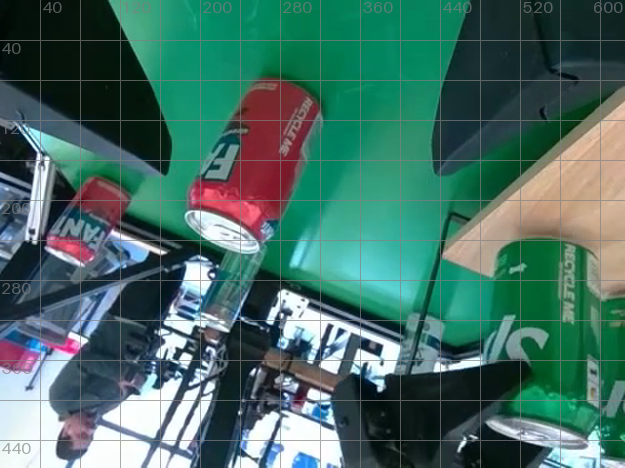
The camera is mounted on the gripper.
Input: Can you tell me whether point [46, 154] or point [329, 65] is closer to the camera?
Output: point [329, 65]
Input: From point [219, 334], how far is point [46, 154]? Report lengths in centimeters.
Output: 39.2
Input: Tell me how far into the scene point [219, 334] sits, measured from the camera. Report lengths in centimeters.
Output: 74.4
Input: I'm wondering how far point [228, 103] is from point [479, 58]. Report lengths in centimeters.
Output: 34.0
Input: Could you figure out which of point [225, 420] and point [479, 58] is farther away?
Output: point [225, 420]
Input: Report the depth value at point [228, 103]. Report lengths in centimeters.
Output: 38.8
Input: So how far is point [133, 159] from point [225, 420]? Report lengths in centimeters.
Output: 60.0
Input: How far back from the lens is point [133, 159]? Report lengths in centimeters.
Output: 9.5
